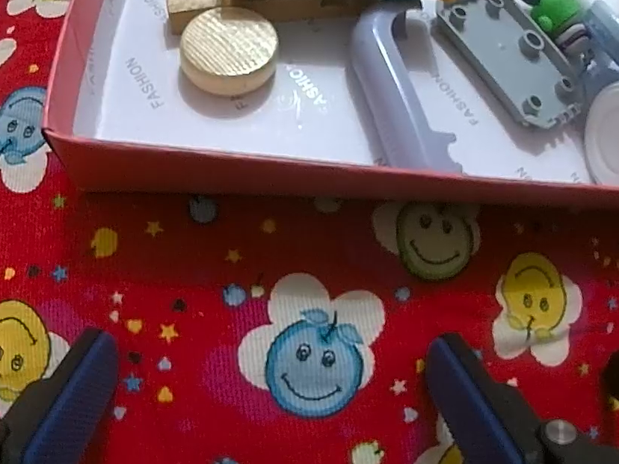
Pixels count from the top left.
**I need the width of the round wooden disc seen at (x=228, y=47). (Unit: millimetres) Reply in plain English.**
The round wooden disc seen at (x=228, y=47): about 29 mm.

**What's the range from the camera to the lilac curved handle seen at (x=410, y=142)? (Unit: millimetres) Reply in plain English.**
It's roughly 122 mm from the lens.

